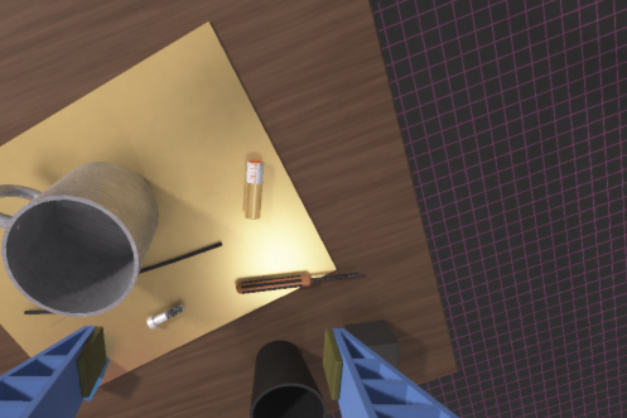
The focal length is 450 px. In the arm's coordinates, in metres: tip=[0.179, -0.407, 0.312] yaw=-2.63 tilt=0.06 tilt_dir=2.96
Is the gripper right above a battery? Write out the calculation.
Battery: at (254, 190)
Going straight down, the gripper lands at: (221, 163)
Error right in the picture: about 0.028 m
Error up in the picture: about -0.019 m
Picture right, in the arm's axes = (cos(yaw), sin(yaw)) = (cos(-2.63), sin(-2.63)) = (-0.872, -0.490)
Picture up, in the arm's axes = (-sin(yaw), cos(yaw)) = (0.490, -0.872)
Move = error right * picture right + error up * picture up = 0.028 * (-0.872, -0.490) + (-0.019) * (0.490, -0.872) = (-0.034, 0.003) m
New position = tip + move = (0.179, -0.407) + (-0.034, 0.003) = (0.145, -0.404) m
Length of the move = sqrt((-0.034)^2 + 0.003^2) = 0.034 m
Lined up (within 0.02 m)? 0.034 >= 0.02, so no
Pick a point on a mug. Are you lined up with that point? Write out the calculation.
Mug: at (76, 238)
Going straight down, the gripper lands at: (221, 163)
Error right in the picture: about -0.132 m
Error up in the picture: about -0.067 m
Picture right, in the arm's axes = (cos(yaw), sin(yaw)) = (cos(-2.63), sin(-2.63)) = (-0.872, -0.490)
Picture up, in the arm's axes = (-sin(yaw), cos(yaw)) = (0.490, -0.872)
Move = error right * picture right + error up * picture up = -0.132 * (-0.872, -0.490) + (-0.067) * (0.490, -0.872) = (0.082, 0.123) m
New position = tip + move = (0.179, -0.407) + (0.082, 0.123) = (0.261, -0.284) m
Length of the move = sqrt(0.082^2 + 0.123^2) = 0.148 m
Lined up (within 0.02 m)? 0.148 >= 0.02, so no
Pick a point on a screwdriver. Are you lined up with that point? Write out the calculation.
Screwdriver: at (283, 283)
Going straight down, the gripper lands at: (221, 163)
Error right in the picture: about 0.058 m
Error up in the picture: about -0.112 m
Picture right, in the arm's axes = (cos(yaw), sin(yaw)) = (cos(-2.63), sin(-2.63)) = (-0.872, -0.490)
Picture up, in the arm's axes = (-sin(yaw), cos(yaw)) = (0.490, -0.872)
Move = error right * picture right + error up * picture up = 0.058 * (-0.872, -0.490) + (-0.112) * (0.490, -0.872) = (-0.105, 0.069) m
New position = tip + move = (0.179, -0.407) + (-0.105, 0.069) = (0.074, -0.338) m
Length of the move = sqrt((-0.105)^2 + 0.069^2) = 0.126 m
Lined up (within 0.02 m)? 0.126 >= 0.02, so no
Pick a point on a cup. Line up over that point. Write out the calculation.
Cup: at (285, 404)
Going straight down, the gripper lands at: (221, 163)
Error right in the picture: about 0.063 m
Error up in the picture: about -0.236 m
Picture right, in the arm's axes = (cos(yaw), sin(yaw)) = (cos(-2.63), sin(-2.63)) = (-0.872, -0.490)
Picture up, in the arm's axes = (-sin(yaw), cos(yaw)) = (0.490, -0.872)
Move = error right * picture right + error up * picture up = 0.063 * (-0.872, -0.490) + (-0.236) * (0.490, -0.872) = (-0.171, 0.175) m
New position = tip + move = (0.179, -0.407) + (-0.171, 0.175) = (0.008, -0.232) m
Length of the move = sqrt((-0.171)^2 + 0.175^2) = 0.245 m
Lined up already (within 0.02 m)? 0.245 >= 0.02, so no
